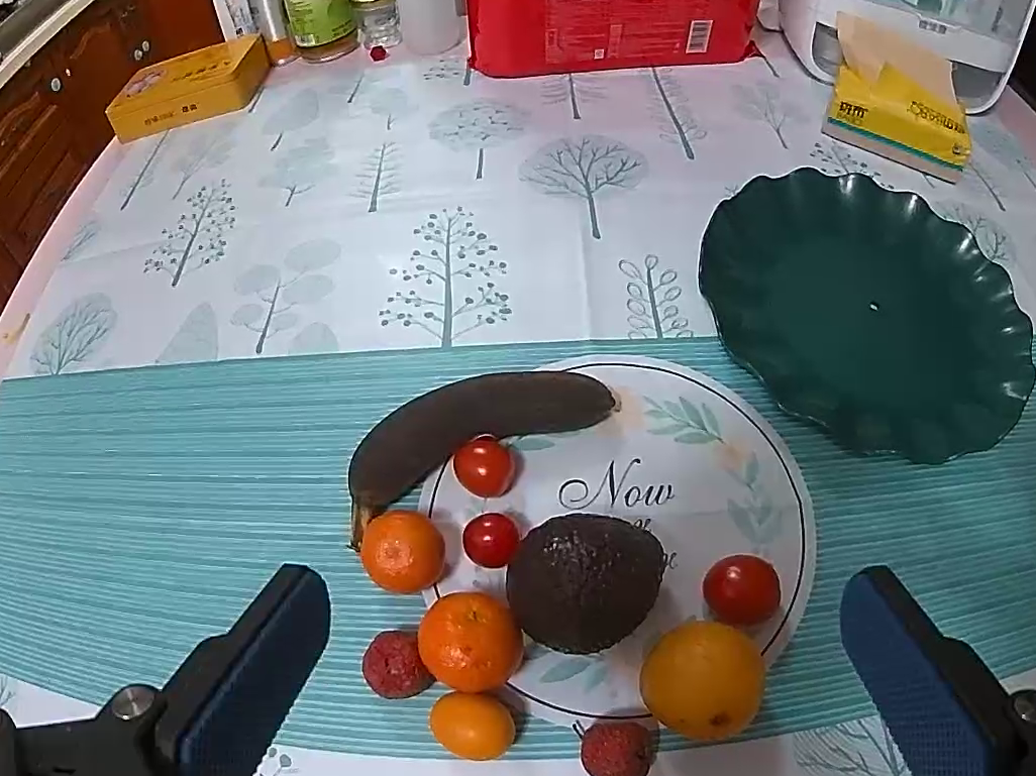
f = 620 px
If this photo were mirrored top-to-bottom, would the avocado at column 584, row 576 appear on the right or left of the yellow tissue pack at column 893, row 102?
Left
If the yellow tissue pack were picked up and set down right beside the lychee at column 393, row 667, would it have moved mostly away from the camera or toward the camera?
Toward the camera
For which would a laser rangefinder at the camera measure a longer light flight time: the avocado or the yellow tissue pack?
The yellow tissue pack
Suppose the lychee is centered in the frame; which way should the camera turn to center the yellow tissue pack instead, left or right?
Right
If the picture were rotated 90 degrees clockwise, would the lychee appear below or above the avocado?
Above
Which of the avocado or the yellow tissue pack leaves more empty space between itself and the top of the image?
The avocado
